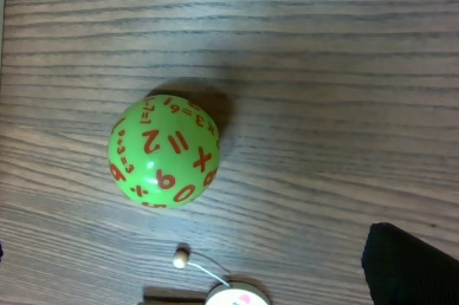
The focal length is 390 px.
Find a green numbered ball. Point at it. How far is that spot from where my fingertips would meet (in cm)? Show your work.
Where the fingertips would meet: pixel (175, 245), depth ≈ 9.5 cm
Green numbered ball: pixel (163, 150), depth ≈ 19.5 cm
Forward = object depth - fingertip depth = 19.5 - 9.5 = 10.0 cm
Right of the fingertips ≈ -0.6 cm
Down from the fingertips ≈ -1.2 cm
Straight-line distance = √(forward² + right² + down²) = √(10.0² + (-0.6)² + (-1.2)²) = 10.1 cm
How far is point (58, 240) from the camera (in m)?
0.310
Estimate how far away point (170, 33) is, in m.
0.240
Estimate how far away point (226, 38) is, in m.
0.233
